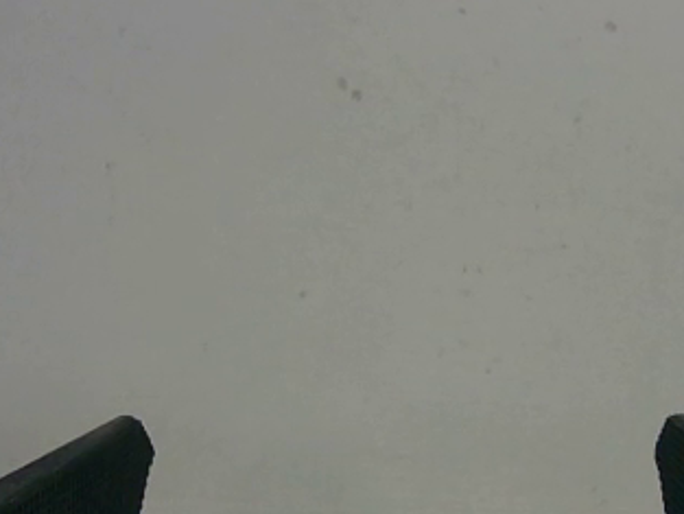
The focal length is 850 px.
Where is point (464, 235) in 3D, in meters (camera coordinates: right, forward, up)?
(0.067, 0.462, 0.012)

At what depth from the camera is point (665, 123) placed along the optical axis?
1.682ft

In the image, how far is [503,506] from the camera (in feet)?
1.281

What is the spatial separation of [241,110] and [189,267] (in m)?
0.102

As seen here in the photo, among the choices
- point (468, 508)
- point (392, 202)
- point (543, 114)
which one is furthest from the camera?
point (543, 114)

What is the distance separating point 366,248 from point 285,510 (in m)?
0.143

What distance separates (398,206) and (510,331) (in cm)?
9.1

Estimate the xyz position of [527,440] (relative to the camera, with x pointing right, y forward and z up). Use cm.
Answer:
(9.1, 40.7, -9.0)

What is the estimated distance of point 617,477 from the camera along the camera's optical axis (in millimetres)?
401

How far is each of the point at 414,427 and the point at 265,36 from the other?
24.9 cm

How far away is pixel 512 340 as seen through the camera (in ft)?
1.421

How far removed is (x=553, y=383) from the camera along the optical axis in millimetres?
424

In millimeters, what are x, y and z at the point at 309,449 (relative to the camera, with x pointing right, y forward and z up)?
(-15, 398, -90)

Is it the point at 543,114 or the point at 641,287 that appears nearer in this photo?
the point at 641,287

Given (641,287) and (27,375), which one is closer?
(27,375)

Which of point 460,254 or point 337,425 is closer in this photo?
point 337,425

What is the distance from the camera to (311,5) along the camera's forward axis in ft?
1.741

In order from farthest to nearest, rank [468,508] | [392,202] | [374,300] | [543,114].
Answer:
[543,114]
[392,202]
[374,300]
[468,508]

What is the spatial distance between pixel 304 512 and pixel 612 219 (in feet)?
0.780

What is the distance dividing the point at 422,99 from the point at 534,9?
10.9 centimetres

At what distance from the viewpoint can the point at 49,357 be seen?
0.411m

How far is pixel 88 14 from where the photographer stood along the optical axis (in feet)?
1.680

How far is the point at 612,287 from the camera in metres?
0.454
